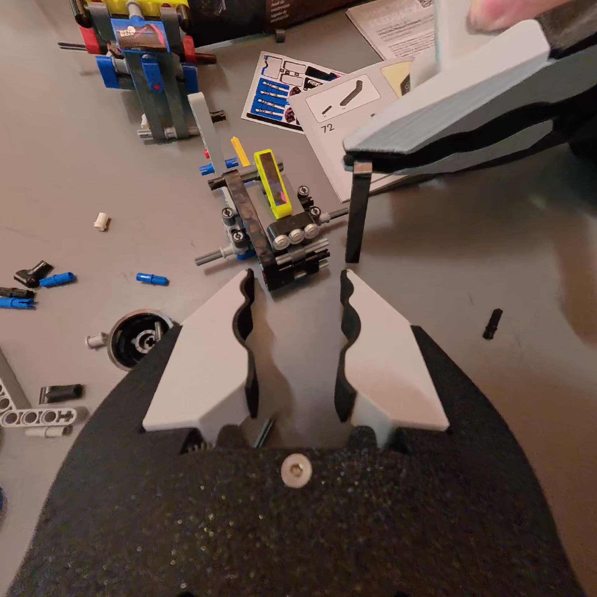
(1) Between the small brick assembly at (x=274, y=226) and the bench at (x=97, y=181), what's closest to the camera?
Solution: the small brick assembly
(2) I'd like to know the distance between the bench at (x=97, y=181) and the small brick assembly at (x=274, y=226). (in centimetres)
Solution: around 13.2 cm
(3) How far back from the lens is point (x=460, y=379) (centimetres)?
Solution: around 7.4 cm
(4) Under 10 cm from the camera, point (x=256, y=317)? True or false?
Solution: false
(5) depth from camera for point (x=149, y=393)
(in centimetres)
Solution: around 6.9 cm
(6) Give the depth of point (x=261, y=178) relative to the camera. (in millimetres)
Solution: around 125 mm
